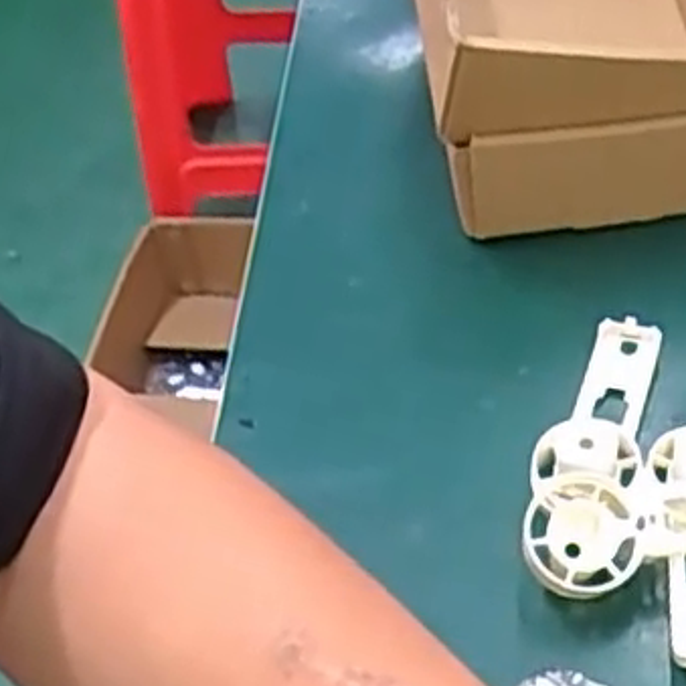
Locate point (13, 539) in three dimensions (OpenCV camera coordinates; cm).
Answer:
(-9.3, 5.7, 36.7)

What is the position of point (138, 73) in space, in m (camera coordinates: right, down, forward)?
(-0.230, -0.309, 1.469)

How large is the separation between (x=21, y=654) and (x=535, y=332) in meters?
0.23

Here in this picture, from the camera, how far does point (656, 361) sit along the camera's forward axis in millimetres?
465

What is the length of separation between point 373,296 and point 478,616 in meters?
0.17

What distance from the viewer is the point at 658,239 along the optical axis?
20.34 inches

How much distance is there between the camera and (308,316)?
0.53 m

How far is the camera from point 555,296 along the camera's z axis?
19.68 inches

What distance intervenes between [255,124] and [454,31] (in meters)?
1.47

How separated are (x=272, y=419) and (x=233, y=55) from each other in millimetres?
1498

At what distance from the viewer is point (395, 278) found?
0.53 m

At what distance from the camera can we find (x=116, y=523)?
36.3cm

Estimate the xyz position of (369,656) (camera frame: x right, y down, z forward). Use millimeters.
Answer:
(7, 86, 332)

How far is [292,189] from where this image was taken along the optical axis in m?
0.56

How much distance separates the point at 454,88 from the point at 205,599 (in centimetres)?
23.2

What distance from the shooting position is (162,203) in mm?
1624

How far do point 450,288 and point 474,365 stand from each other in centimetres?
4.2

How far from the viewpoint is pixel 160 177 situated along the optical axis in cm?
160.7
